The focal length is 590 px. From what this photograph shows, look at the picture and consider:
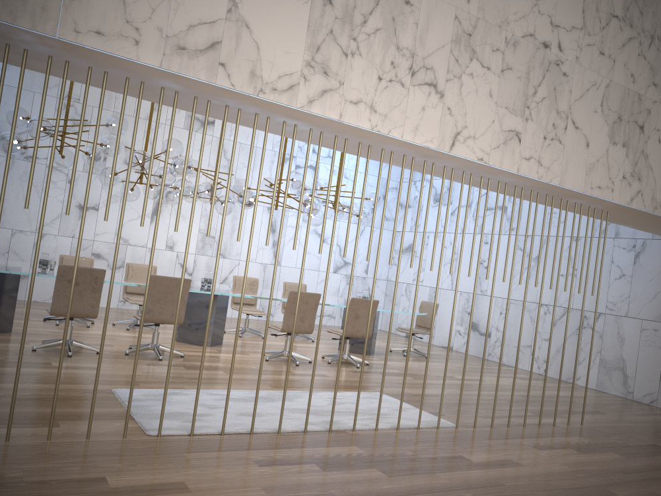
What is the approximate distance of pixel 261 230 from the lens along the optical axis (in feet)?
42.4

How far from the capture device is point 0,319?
7.18 meters

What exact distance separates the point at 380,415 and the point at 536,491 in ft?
5.94

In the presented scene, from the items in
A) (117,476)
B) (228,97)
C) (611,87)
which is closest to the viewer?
(117,476)

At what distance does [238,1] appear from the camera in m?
4.06

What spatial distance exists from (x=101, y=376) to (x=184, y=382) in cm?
80

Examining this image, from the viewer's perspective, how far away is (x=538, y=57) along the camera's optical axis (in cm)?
562

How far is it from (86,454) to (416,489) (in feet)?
6.97

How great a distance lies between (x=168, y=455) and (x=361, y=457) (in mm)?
1414

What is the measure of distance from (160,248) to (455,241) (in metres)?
7.78

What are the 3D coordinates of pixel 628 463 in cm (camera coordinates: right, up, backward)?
(268, -194, -527)

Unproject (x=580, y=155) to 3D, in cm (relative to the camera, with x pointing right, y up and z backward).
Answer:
(255, 95, -599)

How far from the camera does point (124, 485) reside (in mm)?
3285

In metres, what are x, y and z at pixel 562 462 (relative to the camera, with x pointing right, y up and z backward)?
(1.98, -1.83, -4.99)

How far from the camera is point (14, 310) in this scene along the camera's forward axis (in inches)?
291

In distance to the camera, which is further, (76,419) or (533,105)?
(533,105)

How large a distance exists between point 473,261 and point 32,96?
29.7 ft

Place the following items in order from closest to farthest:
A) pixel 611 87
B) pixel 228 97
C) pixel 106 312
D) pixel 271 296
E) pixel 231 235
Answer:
pixel 106 312 < pixel 228 97 < pixel 271 296 < pixel 611 87 < pixel 231 235

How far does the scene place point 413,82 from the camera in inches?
192

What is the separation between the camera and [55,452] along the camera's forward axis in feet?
11.9

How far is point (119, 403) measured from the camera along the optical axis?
192 inches

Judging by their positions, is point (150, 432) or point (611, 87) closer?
point (150, 432)

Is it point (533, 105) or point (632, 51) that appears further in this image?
point (632, 51)
